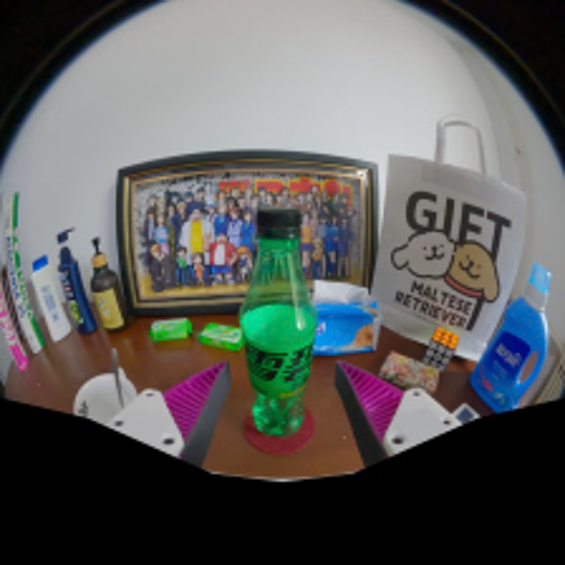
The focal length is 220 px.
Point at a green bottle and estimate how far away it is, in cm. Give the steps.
Location: (278, 314)
Edge pixels: (240, 322), (316, 322)
Span in pixels = 316 − 240 = 76 px
Physical span ≈ 5.5 cm
Distance = focal length × physical span / span in pixels = 220 × 5.5 / 76 = 15.9 cm
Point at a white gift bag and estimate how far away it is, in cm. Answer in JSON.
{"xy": [450, 245], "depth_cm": 30.2}
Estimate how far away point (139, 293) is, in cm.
43.7
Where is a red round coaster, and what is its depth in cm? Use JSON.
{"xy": [268, 445], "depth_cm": 20.8}
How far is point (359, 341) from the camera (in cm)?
36.9
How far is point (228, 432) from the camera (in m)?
0.222
